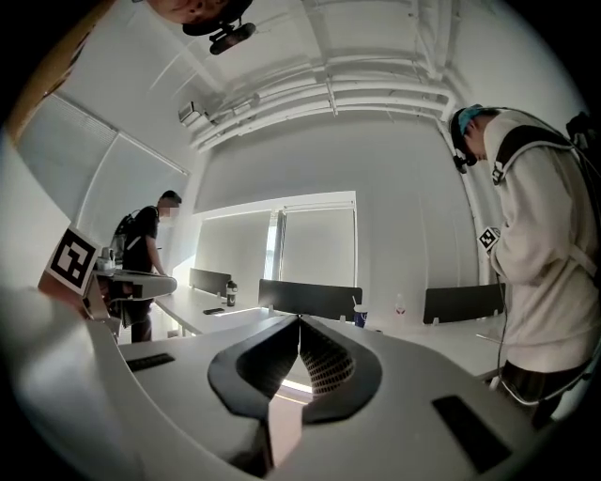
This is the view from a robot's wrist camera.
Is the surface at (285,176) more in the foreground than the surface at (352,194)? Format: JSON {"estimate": false}
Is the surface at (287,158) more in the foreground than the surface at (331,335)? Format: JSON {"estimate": false}
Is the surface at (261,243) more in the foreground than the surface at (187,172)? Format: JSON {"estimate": true}
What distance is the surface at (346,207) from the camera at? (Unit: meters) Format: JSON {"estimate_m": 1.34}
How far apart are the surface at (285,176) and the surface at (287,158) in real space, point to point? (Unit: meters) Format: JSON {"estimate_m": 0.28}
